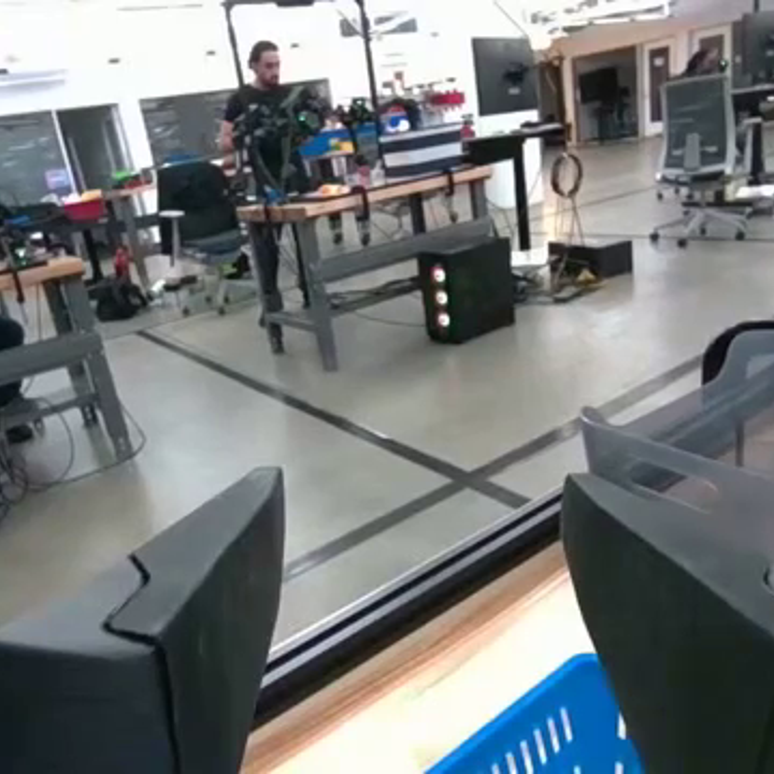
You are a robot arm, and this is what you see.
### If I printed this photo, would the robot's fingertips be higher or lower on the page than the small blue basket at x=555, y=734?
higher

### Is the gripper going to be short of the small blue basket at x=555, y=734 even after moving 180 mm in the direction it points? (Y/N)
N

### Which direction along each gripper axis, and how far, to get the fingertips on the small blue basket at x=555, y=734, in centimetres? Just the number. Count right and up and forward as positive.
[+5.7, -13.9, +9.0]

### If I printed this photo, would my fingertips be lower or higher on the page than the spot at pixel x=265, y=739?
higher

